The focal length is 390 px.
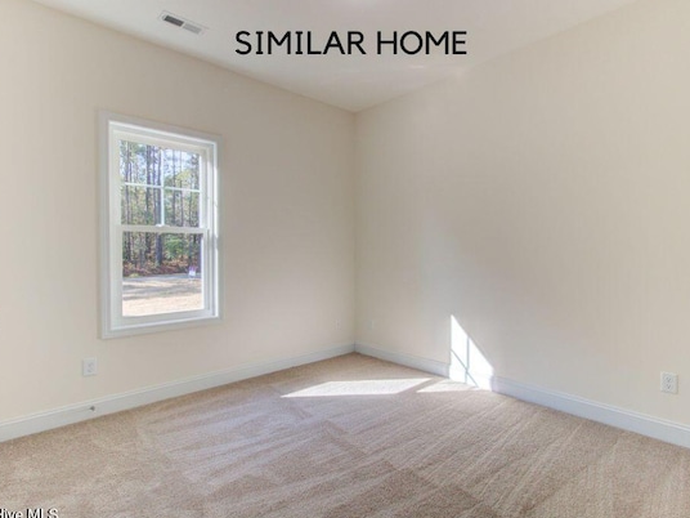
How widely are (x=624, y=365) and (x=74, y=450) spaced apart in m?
3.57

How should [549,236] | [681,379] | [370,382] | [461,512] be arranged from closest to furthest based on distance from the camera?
[461,512] → [681,379] → [549,236] → [370,382]

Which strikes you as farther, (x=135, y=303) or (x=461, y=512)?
(x=135, y=303)

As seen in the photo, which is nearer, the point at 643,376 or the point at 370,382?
the point at 643,376

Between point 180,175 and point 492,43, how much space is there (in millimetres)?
2732

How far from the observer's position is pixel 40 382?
264 centimetres

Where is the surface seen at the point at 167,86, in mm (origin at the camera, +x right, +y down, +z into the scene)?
(-1401, -1363, 3183)

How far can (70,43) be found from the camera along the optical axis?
2735mm

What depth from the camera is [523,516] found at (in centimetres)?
179

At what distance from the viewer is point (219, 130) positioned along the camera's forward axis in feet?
11.4

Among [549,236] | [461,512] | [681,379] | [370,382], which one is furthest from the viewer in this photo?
[370,382]

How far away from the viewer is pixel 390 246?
4.26 metres

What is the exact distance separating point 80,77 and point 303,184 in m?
2.00

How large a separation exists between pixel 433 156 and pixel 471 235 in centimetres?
88

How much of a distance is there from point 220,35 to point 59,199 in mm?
1636

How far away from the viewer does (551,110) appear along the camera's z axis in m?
2.99

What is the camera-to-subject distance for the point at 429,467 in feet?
7.23

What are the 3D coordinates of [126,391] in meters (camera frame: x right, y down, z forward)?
(-1.64, 1.00, 2.99)

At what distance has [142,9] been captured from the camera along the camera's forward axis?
2.69 m

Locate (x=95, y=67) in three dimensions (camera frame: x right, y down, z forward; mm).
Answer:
(-1756, -1350, 2843)

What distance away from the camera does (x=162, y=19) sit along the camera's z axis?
9.17ft

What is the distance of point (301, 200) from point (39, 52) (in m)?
2.27

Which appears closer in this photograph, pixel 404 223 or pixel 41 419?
pixel 41 419
